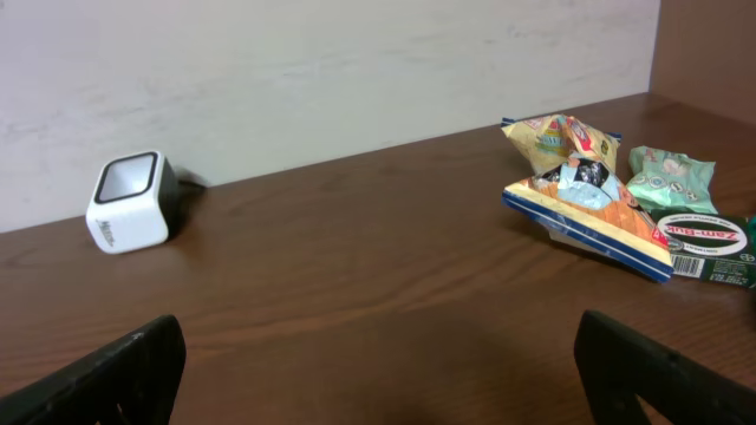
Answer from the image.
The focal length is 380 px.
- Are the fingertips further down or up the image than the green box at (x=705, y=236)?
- The fingertips are further down in the image.
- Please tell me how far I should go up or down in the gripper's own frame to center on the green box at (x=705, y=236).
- The TCP, moving up or down in the end effector's frame to center on the green box at (x=705, y=236), needs to go 2.8 in down.
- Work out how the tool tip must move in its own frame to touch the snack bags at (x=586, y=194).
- It's 6.4 in to the right, 1.5 in down and 8.0 in forward in the gripper's frame.
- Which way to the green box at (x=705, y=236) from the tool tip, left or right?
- I'd say right.
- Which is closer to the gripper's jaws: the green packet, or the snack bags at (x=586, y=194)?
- My pick is the snack bags.
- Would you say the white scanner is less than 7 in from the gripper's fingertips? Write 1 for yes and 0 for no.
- 0
